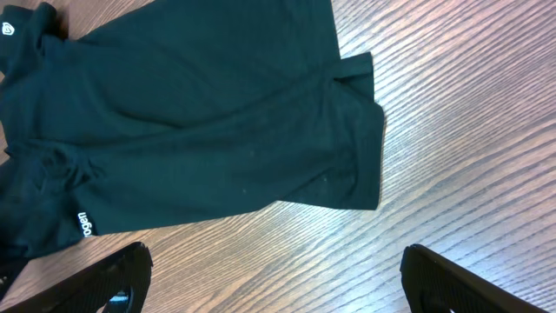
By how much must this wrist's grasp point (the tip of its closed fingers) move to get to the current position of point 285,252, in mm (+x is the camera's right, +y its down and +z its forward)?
(11, 75, 222)

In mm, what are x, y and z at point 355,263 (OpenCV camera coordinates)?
(83, 112, 291)

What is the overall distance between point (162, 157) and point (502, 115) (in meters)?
0.368

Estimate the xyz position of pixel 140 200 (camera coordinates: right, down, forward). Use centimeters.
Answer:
(-18.3, 6.1, 37.9)

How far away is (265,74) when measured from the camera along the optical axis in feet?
1.029

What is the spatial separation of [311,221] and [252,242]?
0.077 meters

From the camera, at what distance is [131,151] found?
383 mm

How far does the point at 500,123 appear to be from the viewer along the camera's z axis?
0.797ft

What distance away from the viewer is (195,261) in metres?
0.359

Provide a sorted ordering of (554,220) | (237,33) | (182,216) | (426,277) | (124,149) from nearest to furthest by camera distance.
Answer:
(426,277) < (554,220) < (237,33) < (182,216) < (124,149)

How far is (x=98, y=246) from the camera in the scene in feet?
1.370

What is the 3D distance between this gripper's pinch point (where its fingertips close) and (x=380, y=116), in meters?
0.214

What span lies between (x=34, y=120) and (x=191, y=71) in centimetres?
30.1

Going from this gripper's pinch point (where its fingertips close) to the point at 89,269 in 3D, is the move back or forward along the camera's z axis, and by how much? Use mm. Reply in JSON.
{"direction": "back", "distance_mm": 24}

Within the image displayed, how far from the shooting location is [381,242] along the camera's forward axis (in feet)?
0.923

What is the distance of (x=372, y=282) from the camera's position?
28.6 cm

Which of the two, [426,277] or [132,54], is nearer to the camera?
[426,277]

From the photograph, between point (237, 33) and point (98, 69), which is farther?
point (98, 69)

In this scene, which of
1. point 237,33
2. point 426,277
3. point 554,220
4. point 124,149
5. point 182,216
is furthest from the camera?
point 124,149

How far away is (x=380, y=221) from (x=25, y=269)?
1.914ft

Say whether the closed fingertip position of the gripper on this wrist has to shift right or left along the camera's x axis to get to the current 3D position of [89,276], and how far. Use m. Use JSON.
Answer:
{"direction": "left", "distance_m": 0.045}

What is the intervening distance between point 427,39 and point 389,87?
0.053 meters

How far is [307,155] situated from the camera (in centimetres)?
29.7

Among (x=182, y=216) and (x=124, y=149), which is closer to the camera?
(x=182, y=216)

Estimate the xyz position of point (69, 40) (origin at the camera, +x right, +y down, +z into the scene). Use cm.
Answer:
(-28.9, -16.2, 39.3)

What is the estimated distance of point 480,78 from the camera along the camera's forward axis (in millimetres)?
246

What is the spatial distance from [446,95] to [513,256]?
153 mm
